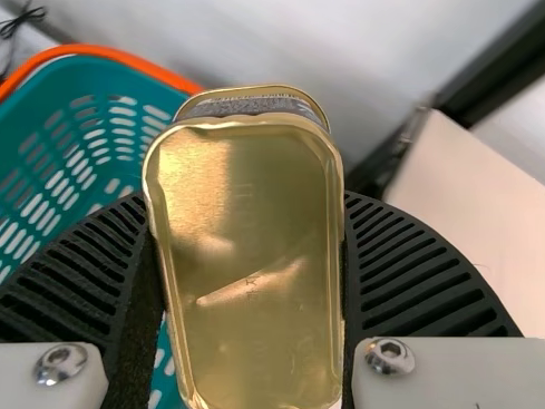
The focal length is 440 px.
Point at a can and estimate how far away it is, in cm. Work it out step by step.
Pixel: (252, 274)
Opposite edges: (160, 263), (338, 249)
Size in the image = sqrt((338 - 160)^2 + (263 - 249)^2) = 179 px
Physical size ≈ 4.5 cm
Distance from the camera = focal length * physical size / size in the image = 440 * 4.5 / 179 = 11.1 cm
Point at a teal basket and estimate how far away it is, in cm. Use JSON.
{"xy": [62, 119], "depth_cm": 39.1}
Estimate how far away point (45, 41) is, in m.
0.604
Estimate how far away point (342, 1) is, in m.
0.425
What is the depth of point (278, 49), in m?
0.520
